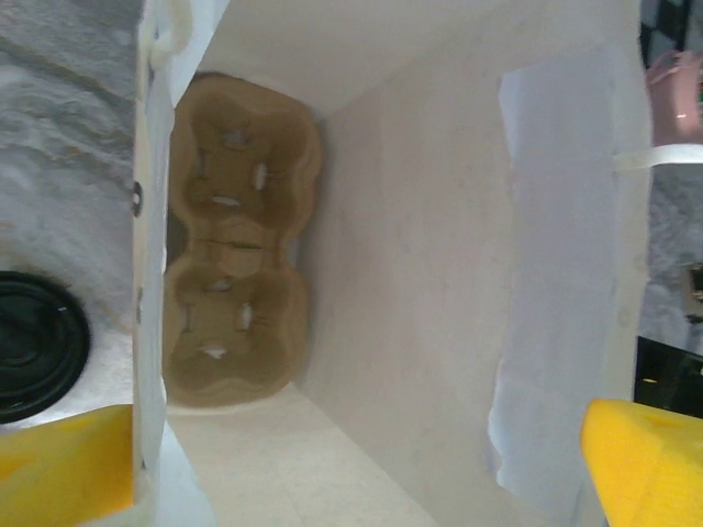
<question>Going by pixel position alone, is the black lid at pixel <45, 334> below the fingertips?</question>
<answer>no</answer>
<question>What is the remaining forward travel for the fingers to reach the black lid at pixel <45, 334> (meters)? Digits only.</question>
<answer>0.160</answer>
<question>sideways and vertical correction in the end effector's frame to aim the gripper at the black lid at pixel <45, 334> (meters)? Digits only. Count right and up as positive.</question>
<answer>(-0.206, -0.089)</answer>
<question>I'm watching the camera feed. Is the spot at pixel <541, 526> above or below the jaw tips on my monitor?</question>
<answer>below</answer>
